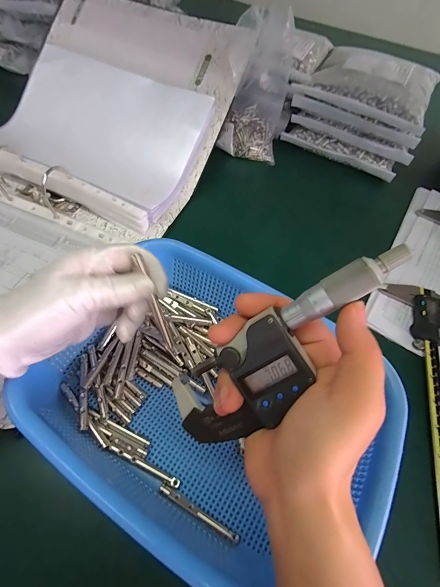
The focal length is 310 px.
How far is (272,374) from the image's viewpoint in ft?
0.571

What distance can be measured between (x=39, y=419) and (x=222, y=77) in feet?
1.656

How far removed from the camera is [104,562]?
291 millimetres

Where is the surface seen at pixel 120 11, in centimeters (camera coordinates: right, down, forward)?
(-16.5, -46.8, 49.1)

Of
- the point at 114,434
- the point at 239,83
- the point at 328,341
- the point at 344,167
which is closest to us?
the point at 328,341

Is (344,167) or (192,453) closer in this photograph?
(192,453)

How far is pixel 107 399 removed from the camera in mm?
293

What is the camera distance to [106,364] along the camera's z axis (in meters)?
0.306

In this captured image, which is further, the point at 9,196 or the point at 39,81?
the point at 39,81

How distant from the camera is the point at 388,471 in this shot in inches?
8.92

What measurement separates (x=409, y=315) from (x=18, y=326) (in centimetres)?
39.7

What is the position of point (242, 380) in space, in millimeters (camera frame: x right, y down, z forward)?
(13, 50, 177)

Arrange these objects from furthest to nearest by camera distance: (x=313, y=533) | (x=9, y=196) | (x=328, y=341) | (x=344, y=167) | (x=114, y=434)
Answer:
(x=344, y=167)
(x=9, y=196)
(x=114, y=434)
(x=328, y=341)
(x=313, y=533)

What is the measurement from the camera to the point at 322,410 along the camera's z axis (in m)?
0.147

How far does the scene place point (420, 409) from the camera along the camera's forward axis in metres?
0.332

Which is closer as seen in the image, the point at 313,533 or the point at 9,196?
the point at 313,533

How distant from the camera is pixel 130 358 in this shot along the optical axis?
31.0 cm

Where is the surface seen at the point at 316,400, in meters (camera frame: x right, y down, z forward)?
(0.047, 0.052, 0.153)

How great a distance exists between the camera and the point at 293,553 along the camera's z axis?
146 millimetres

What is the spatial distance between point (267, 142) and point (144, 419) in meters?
0.451

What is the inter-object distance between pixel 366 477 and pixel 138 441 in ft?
0.615

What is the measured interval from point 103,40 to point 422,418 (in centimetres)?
70.7

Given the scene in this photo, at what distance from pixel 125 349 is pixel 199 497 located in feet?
0.486
